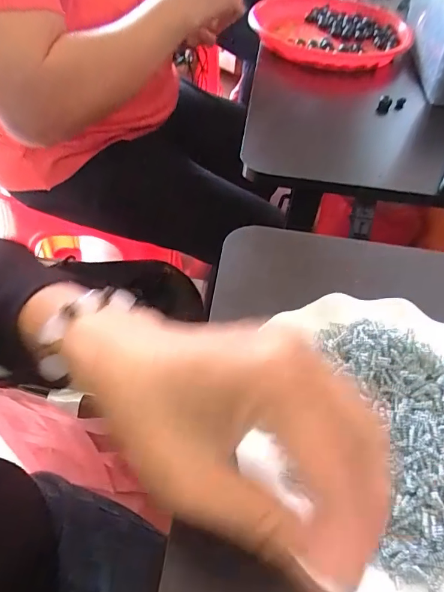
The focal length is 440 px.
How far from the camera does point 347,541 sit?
0.147 m

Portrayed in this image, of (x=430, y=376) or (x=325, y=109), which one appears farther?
(x=325, y=109)

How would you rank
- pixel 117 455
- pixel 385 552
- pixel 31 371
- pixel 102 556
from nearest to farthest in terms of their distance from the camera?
pixel 385 552 < pixel 31 371 < pixel 102 556 < pixel 117 455

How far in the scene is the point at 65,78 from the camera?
52.3 cm

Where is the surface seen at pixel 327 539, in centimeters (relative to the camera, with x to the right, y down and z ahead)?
(3.5, 8.1, 14.7)

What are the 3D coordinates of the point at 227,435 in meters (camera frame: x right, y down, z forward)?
(0.002, 0.048, 0.150)

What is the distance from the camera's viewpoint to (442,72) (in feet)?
1.799

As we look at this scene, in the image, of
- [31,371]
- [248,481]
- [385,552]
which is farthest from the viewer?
[31,371]

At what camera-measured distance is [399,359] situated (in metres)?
0.281

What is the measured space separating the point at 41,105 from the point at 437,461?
58.8cm

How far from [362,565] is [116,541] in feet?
1.126

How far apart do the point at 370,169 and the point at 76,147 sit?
1.513 feet

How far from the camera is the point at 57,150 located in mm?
640

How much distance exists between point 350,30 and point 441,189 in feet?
1.252

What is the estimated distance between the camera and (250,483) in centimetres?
15.1

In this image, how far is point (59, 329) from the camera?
0.686ft

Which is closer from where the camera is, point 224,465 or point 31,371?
point 224,465

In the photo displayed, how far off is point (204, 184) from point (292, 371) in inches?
27.52

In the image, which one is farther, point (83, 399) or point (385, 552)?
point (83, 399)

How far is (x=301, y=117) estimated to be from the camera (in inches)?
28.15

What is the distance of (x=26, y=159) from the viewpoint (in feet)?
2.172

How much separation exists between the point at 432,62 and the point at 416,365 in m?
0.469

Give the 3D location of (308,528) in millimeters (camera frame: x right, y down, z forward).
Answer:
(29, 78, 147)
